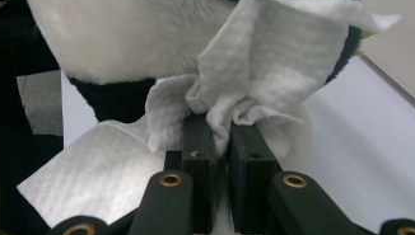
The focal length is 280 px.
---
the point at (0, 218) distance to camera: 11.2 inches.
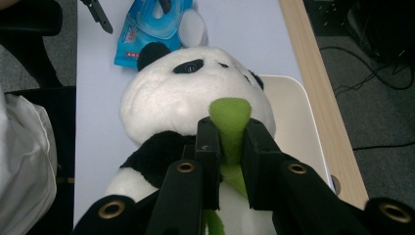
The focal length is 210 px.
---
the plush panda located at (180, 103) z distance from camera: 5.3 inches.
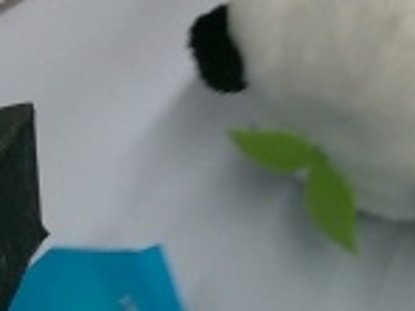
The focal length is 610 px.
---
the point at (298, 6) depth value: 7.5 inches.
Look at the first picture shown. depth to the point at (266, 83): 4.2 inches.
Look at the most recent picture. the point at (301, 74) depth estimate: 7.7 inches.
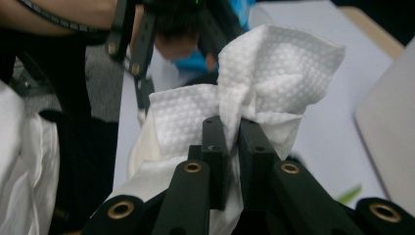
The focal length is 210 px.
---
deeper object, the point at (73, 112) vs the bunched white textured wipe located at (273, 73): The point at (73, 112).
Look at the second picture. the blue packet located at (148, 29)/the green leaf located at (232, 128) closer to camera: The green leaf.
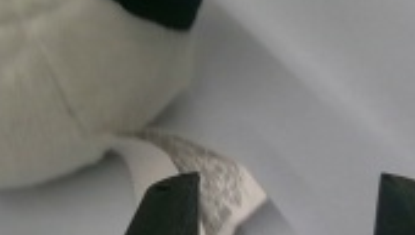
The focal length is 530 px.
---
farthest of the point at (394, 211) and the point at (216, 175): The point at (216, 175).
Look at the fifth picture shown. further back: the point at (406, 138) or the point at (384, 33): The point at (384, 33).
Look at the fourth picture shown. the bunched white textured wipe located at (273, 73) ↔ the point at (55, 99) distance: 55.5 inches.
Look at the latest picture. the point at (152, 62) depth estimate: 8.5 inches.
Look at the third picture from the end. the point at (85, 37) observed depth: 12.6 inches.
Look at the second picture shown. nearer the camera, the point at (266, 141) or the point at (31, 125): The point at (266, 141).
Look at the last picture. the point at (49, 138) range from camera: 8.3 inches.
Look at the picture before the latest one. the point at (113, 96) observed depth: 48.3 inches.
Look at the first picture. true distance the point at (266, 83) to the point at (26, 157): 13.5 inches.
